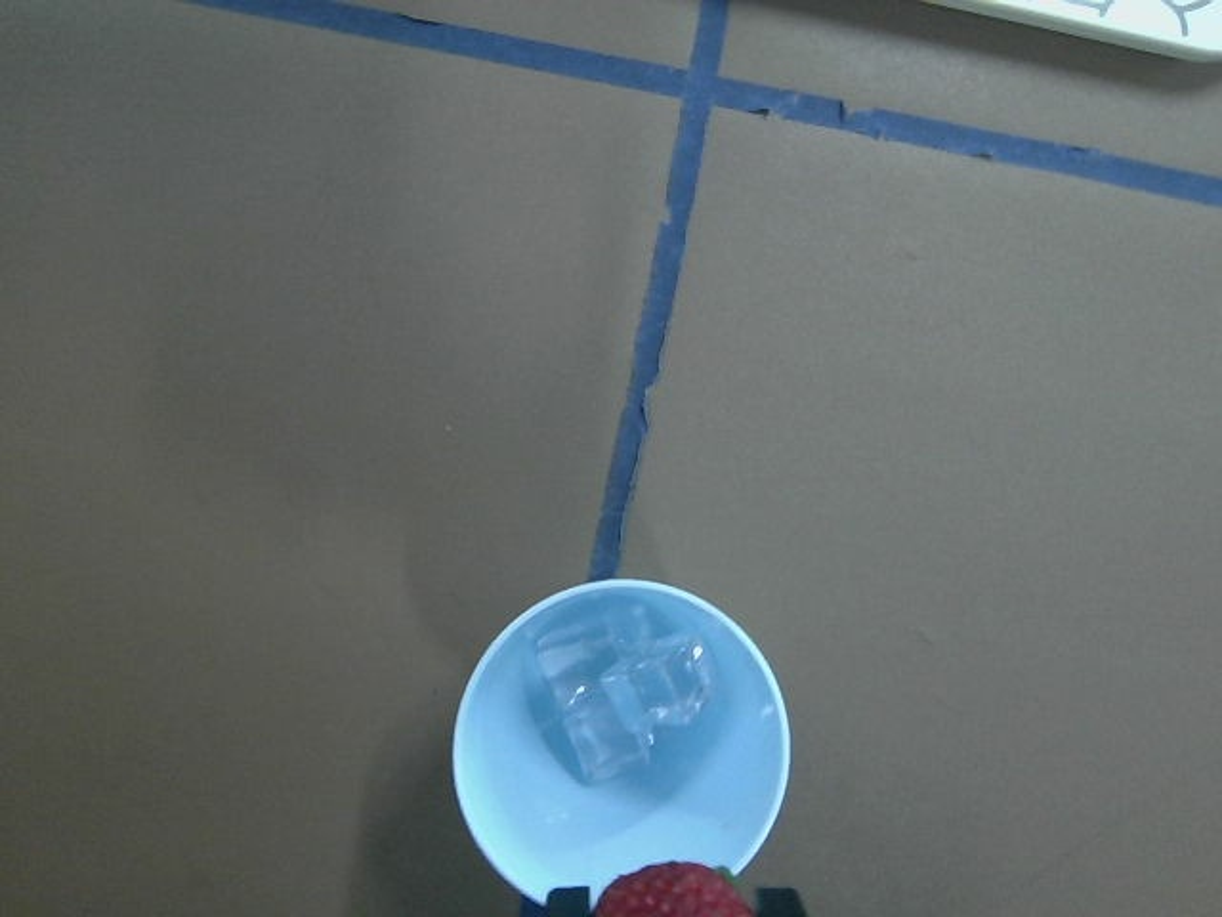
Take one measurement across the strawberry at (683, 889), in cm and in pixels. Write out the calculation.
Real size: about 2.1 cm
Opposite edges: (606, 889), (734, 889)
Size in pixels = 734 - 606 = 128 px
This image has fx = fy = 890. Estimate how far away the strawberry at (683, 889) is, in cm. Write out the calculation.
Distance from the camera = focal length * real size / size in pixels = 890 * 2.1 / 128 = 14.6 cm
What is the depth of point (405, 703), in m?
0.284
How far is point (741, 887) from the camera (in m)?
0.284
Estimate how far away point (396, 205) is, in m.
0.290
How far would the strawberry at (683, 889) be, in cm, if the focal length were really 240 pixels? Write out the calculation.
Distance from the camera = focal length * real size / size in pixels = 240 * 2.1 / 128 = 3.9 cm
